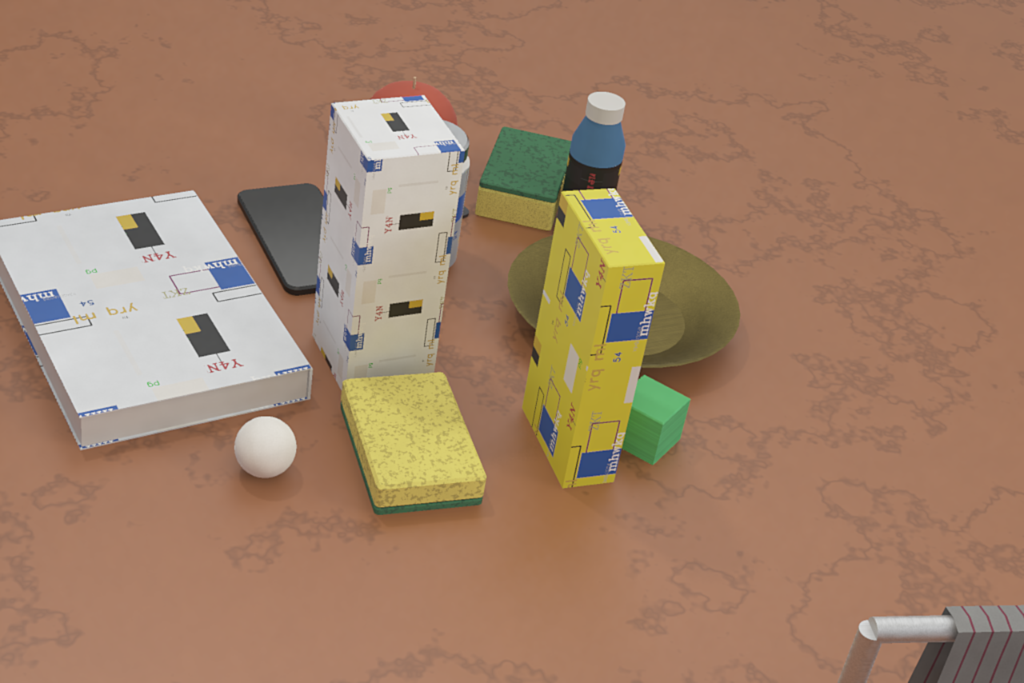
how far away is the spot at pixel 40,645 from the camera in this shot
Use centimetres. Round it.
Roughly 93 centimetres
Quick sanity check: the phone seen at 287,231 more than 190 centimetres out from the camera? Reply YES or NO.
NO
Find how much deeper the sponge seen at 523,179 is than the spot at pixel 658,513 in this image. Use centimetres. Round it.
Roughly 26 centimetres
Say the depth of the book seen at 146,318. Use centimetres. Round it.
Roughly 114 centimetres
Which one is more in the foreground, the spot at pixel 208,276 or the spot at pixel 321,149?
The spot at pixel 208,276
